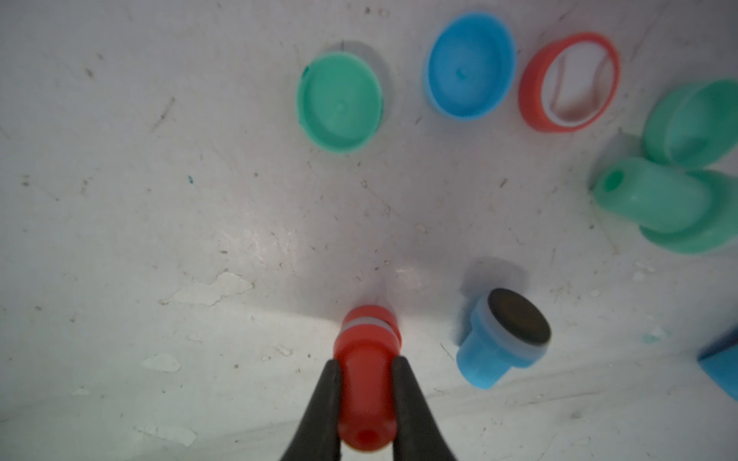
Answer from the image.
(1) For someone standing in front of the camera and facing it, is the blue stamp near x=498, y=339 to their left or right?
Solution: left
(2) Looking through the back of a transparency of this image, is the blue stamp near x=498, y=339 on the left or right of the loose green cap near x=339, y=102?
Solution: left
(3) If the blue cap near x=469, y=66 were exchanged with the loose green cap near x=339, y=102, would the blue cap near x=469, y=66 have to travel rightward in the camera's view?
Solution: no
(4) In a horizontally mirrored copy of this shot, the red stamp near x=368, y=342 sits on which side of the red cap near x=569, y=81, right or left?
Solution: right
